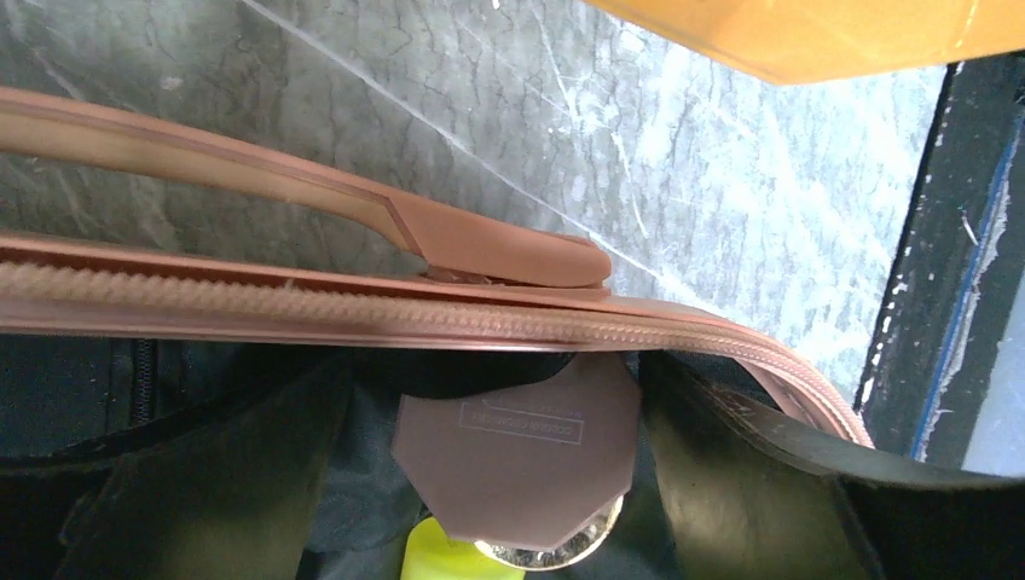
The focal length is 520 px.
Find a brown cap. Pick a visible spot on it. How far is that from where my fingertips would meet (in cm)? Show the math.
Where the fingertips would meet: at (489, 354), depth ~ 14.9 cm
Brown cap: at (513, 452), depth ~ 13.7 cm
Forward = object depth - fingertip depth = 13.7 - 14.9 = -1.2 cm
Right of the fingertips ~ 0.7 cm
Down from the fingertips ~ 2.4 cm
Distance = sqrt(forward**2 + right**2 + down**2) = sqrt((-1.2)**2 + 0.7**2 + 2.4**2) = 2.8 cm
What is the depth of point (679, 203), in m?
0.230
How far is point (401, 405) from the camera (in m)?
0.136
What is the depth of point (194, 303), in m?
0.065
